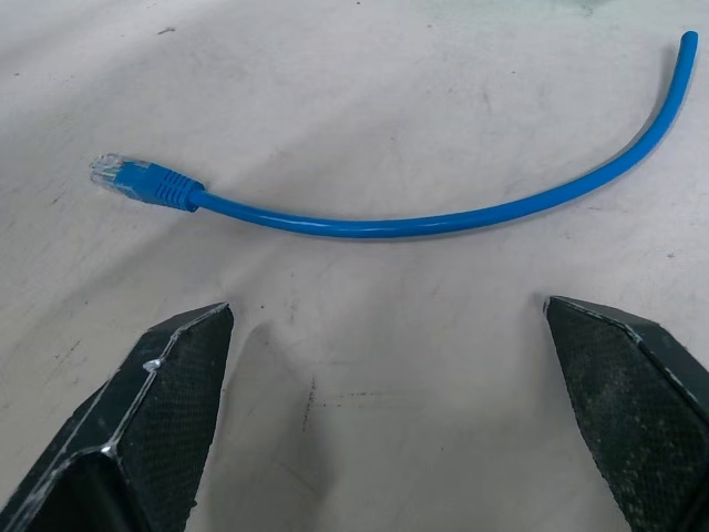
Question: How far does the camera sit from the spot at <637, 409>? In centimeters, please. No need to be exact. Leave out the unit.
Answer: 7

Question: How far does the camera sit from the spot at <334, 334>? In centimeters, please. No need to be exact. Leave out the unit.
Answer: 11

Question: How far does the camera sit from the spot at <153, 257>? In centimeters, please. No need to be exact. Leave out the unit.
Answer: 13

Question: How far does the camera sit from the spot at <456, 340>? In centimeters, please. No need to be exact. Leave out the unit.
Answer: 11

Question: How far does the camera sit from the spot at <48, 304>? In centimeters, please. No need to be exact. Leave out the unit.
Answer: 12

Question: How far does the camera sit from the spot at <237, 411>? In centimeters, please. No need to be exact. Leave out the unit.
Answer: 10

